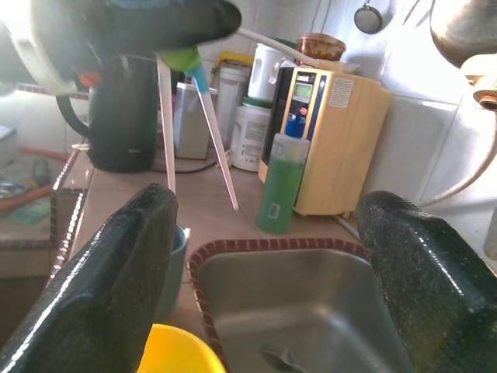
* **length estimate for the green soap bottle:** 20.5 cm
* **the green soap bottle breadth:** 5.7 cm
